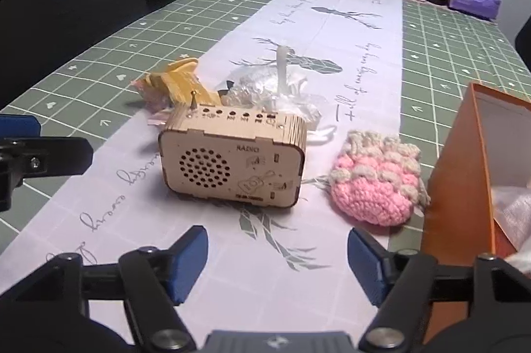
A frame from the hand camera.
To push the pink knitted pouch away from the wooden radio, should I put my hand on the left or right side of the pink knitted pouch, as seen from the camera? Left
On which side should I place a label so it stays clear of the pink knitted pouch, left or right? Left
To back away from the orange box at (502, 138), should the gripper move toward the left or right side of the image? Left
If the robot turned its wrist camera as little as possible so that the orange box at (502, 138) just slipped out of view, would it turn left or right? Left
